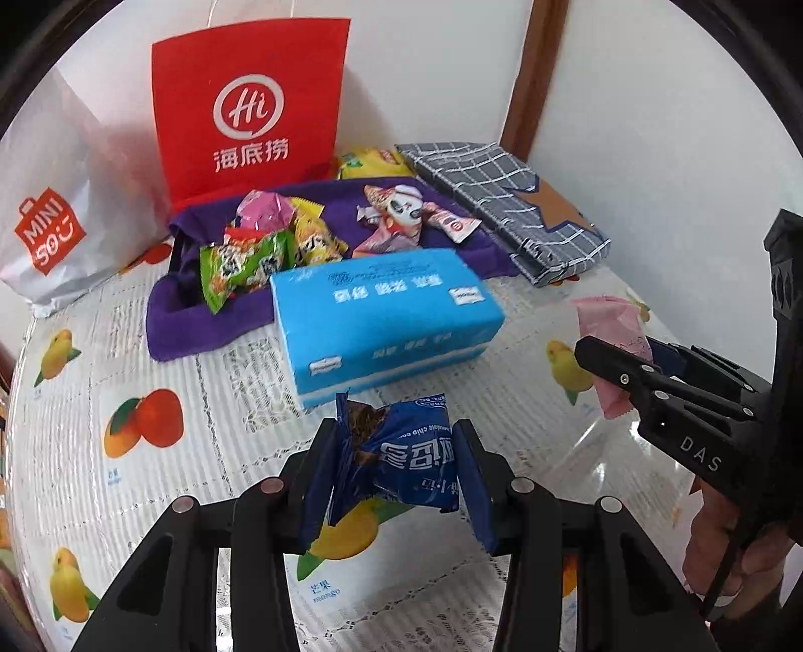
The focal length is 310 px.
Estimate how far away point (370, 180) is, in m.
0.390
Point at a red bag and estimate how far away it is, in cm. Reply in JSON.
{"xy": [244, 109], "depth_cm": 24.2}
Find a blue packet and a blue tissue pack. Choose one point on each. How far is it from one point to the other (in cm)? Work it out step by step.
Blue packet: at (397, 454), depth ≈ 10.7 cm
Blue tissue pack: at (366, 322), depth ≈ 18.7 cm
Offset across the image ≈ 5.7 cm
Depth offset = 18.7 − 10.7 = 8.0 cm
Straight-line distance = √(offset across the image² + depth offset²) = √(5.7² + 8.0²) = 9.8 cm
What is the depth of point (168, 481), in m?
0.153
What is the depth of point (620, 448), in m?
0.217
